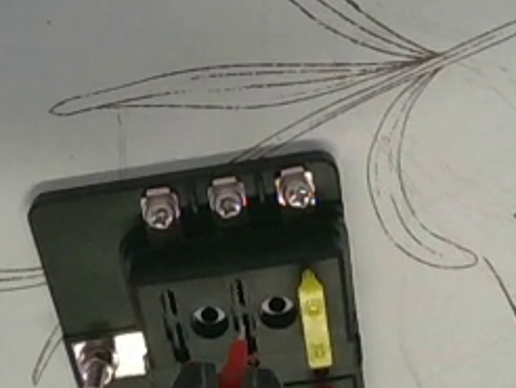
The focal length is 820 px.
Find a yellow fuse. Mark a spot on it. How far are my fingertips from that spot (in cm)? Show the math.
Where the fingertips would meet: at (207, 382), depth ≈ 15.0 cm
Yellow fuse: at (309, 292), depth ≈ 16.9 cm
Ahead = object depth - fingertip depth = 16.9 - 15.0 = 1.9 cm
Right of the fingertips ≈ 2.0 cm
Down from the fingertips ≈ -1.6 cm
Distance = sqrt(ahead^2 + right^2 + down^2) = sqrt(1.9^2 + 2.0^2 + (-1.6)^2) = 3.2 cm
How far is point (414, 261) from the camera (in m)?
0.196
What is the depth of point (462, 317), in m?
0.204
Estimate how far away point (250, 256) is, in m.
0.175
